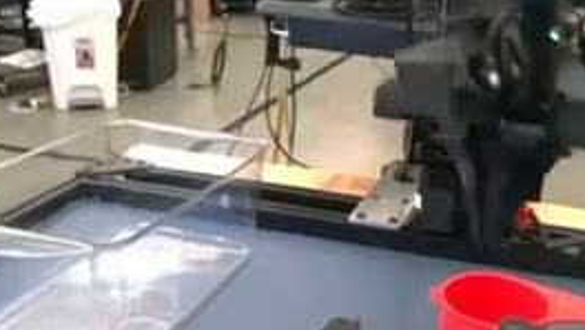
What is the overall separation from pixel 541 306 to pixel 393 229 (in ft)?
0.625

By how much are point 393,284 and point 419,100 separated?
8.34 inches

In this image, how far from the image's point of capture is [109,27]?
4.036m

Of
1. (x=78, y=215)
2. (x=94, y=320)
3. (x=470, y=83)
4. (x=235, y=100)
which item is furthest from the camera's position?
(x=235, y=100)

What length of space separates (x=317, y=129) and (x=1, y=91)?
6.652 feet

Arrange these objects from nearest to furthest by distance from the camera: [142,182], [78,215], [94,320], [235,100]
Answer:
[94,320] → [78,215] → [142,182] → [235,100]

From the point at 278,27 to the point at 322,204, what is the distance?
0.524 meters

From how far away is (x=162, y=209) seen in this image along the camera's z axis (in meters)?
0.715

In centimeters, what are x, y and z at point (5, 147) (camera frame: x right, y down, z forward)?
(-131.7, -7.3, 348.9)

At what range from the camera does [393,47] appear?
1.042m

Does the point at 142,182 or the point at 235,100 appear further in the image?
the point at 235,100

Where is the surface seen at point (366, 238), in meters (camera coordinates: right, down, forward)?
(0.069, 0.067, 0.652)

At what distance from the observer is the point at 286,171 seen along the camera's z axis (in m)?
0.805

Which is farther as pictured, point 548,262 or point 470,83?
point 548,262

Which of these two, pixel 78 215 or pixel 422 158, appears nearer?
pixel 422 158

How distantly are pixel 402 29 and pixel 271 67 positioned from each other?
0.312 meters

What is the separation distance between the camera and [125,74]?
14.770 ft

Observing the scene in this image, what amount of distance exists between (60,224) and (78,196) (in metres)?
0.059

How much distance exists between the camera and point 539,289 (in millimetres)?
481

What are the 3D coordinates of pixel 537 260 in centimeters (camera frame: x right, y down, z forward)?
(21.4, 8.3, 60.3)

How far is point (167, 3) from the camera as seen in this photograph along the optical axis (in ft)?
15.295

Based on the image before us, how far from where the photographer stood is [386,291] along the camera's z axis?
568 mm

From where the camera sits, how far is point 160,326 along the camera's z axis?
50.3cm
